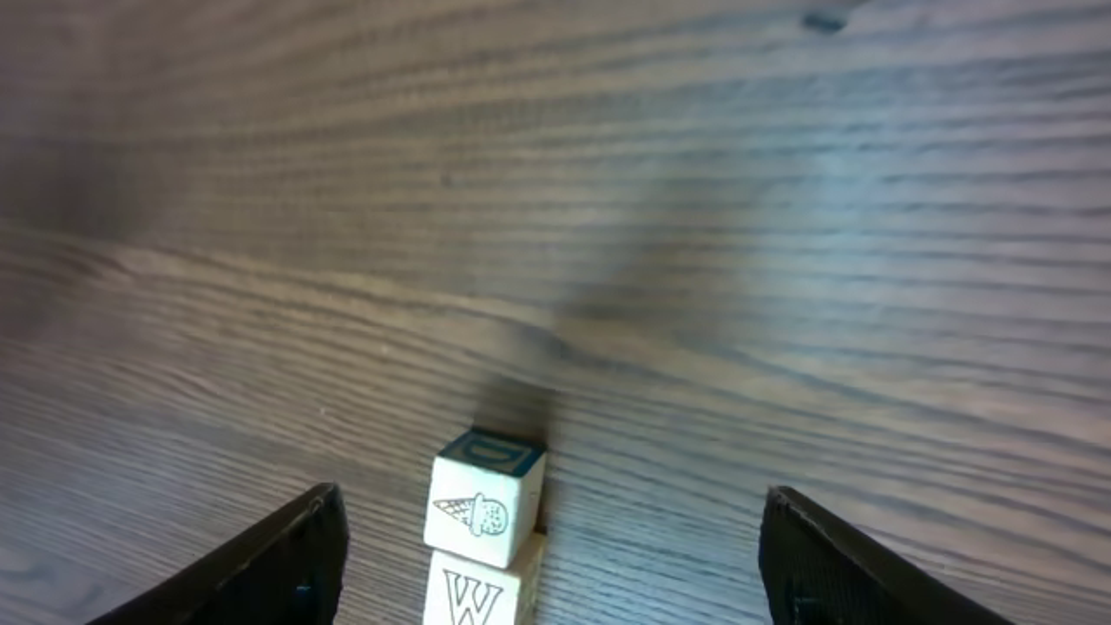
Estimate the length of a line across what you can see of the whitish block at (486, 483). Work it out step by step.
True span ≈ 4.1 cm
Edges: (468, 557), (499, 434)
Apparent span = √((499 − 468)² + (557 − 434)²) = 127 px
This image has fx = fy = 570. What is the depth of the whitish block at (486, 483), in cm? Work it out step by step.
Depth = focal length × true span / apparent span = 570 × 4.1 / 127 = 18.4 cm
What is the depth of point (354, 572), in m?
0.224
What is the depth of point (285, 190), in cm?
21.9
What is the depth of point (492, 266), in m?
0.199
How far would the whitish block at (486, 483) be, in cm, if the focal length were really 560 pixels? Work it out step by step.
Depth = focal length × true span / apparent span = 560 × 4.1 / 127 = 18.1 cm
